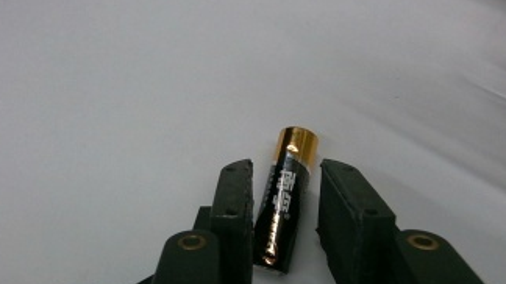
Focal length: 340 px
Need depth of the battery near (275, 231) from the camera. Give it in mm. Approx. 109 mm.
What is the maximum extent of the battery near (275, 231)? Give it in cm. Approx. 5.0 cm.
